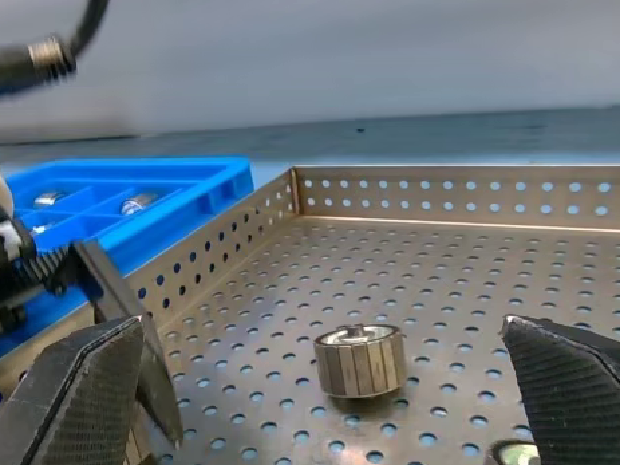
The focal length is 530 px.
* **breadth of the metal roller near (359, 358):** 3.4 cm
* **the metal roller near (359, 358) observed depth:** 20.1 cm
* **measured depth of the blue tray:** 32.9 cm
